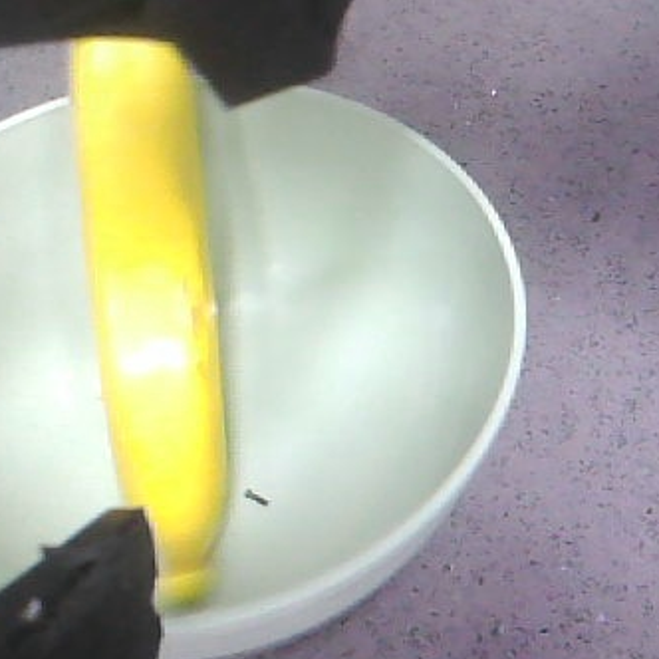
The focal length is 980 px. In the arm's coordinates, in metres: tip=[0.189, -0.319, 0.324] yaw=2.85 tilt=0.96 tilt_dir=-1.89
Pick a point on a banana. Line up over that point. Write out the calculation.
Banana: at (157, 328)
Where the gripper would land: below the image
Offset right in the image ≈ -0.071 m
Offset up in the image ≈ 0.136 m
Image right, in the arm's axes = (cos(yaw), sin(yaw)) = (cos(2.85), sin(2.85)) = (-0.958, 0.287)
Image up, in the arm's axes = (-sin(yaw), cos(yaw)) = (-0.287, -0.958)
Move = offset right × image right + offset up × image up = -0.071 × (-0.958, 0.287) + 0.136 × (-0.287, -0.958) = (0.029, -0.151) m
Goal = tip + move = (0.189, -0.319) + (0.029, -0.151) = (0.218, -0.470) m
Length of the move = √(0.029² + (-0.151)²) = 0.154 m
Lined up to begin with (within 0.02 m)? 0.154 ≥ 0.02, so no
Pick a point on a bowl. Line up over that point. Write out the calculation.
Bowl: at (382, 282)
Where the gripper would land: below the image
Offset right in the image ≈ -0.001 m
Offset up in the image ≈ 0.175 m
Image right, in the arm's axes = (cos(yaw), sin(yaw)) = (cos(2.85), sin(2.85)) = (-0.958, 0.287)
Image up, in the arm's axes = (-sin(yaw), cos(yaw)) = (-0.287, -0.958)
Move = offset right × image right + offset up × image up = -0.001 × (-0.958, 0.287) + 0.175 × (-0.287, -0.958) = (-0.049, -0.168) m
Goal = tip + move = (0.189, -0.319) + (-0.049, -0.168) = (0.140, -0.487) m
Length of the move = √((-0.049)² + (-0.168)²) = 0.175 m
Lined up to begin with (within 0.02 m)? 0.175 ≥ 0.02, so no
